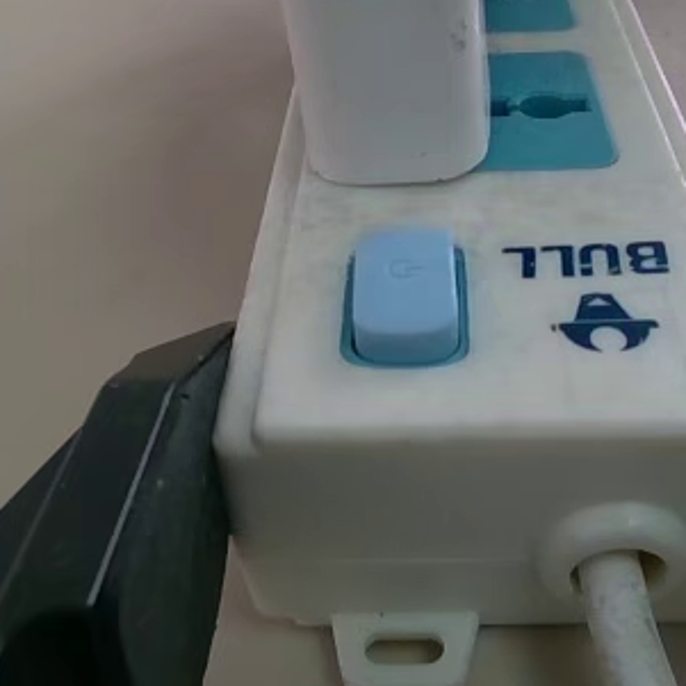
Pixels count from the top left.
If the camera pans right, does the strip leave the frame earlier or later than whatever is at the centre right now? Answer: later
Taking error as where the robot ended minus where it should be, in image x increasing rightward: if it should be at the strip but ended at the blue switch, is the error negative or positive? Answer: negative
